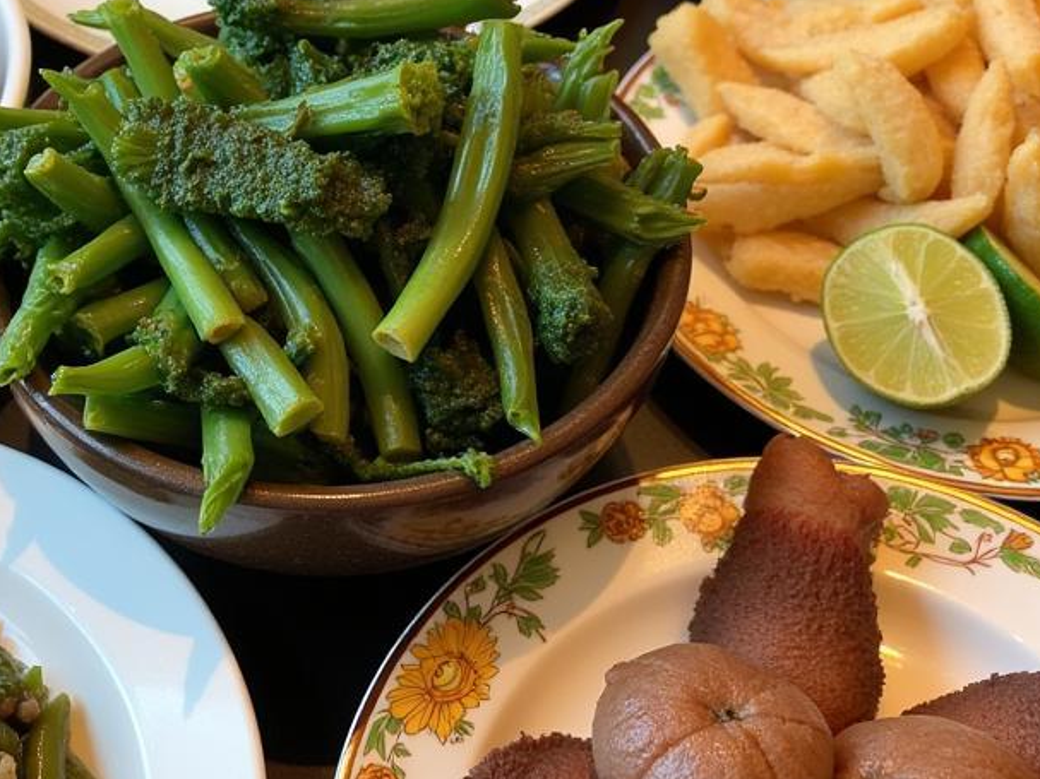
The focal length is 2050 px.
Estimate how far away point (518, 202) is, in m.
0.518
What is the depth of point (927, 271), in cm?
56.5
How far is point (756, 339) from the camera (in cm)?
57.8
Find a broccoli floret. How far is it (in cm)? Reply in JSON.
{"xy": [244, 170], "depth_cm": 49.3}
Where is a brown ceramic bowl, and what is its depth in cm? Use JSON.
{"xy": [341, 505], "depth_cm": 48.0}
